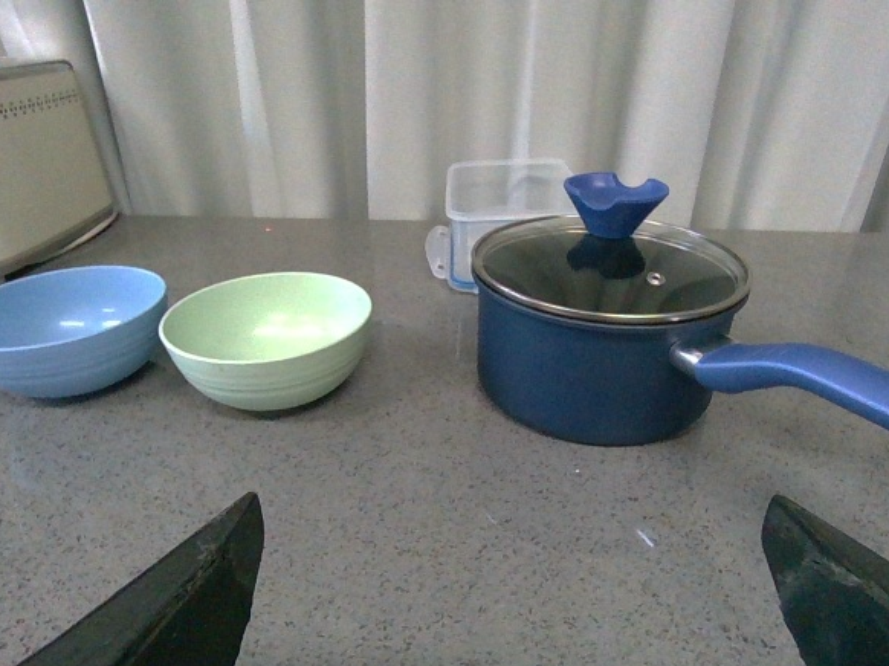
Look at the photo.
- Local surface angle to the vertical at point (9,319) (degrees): 32
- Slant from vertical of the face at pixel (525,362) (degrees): 4
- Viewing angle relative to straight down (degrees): 63
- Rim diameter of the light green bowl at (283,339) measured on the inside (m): 0.125
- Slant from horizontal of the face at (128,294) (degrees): 61
